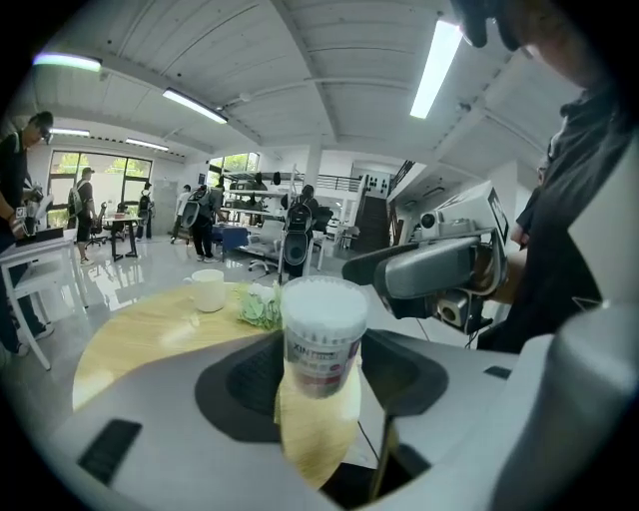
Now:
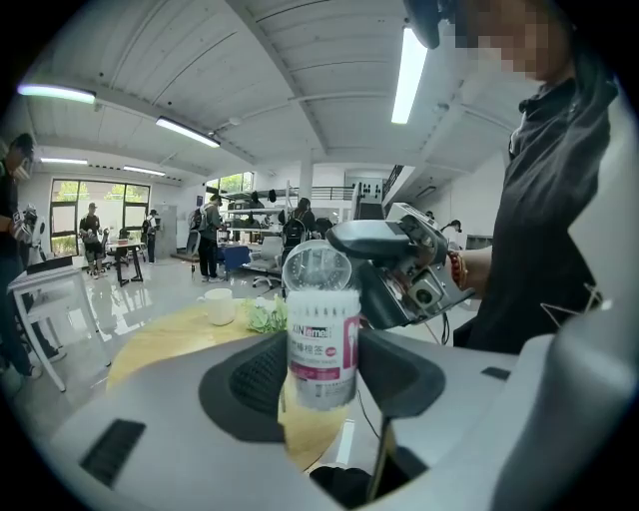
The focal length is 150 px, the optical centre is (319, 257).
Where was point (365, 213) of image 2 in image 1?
[369, 206]
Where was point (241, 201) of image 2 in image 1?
[243, 181]
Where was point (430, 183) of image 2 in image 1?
[439, 183]
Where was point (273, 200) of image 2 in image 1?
[277, 183]
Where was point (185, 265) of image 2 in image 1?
[181, 244]
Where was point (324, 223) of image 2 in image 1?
[326, 212]
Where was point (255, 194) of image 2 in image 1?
[259, 175]
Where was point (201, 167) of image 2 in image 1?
[206, 144]
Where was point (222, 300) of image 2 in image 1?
[211, 283]
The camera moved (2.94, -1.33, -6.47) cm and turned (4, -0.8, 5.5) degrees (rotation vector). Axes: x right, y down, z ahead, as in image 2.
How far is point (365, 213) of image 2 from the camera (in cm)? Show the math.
Match in image 1: (369, 206)
Lens distortion: small
Corrected for the turn = (369, 206) rotated by (-4, 0.8, -5.5) degrees = (366, 213)
Shift in x = 366 - 365 = 1 px, too small to triangulate
Depth ~ 759.1 cm
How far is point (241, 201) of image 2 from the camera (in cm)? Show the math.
Match in image 1: (243, 181)
Lens distortion: too large to triangulate
Depth ~ 318.6 cm
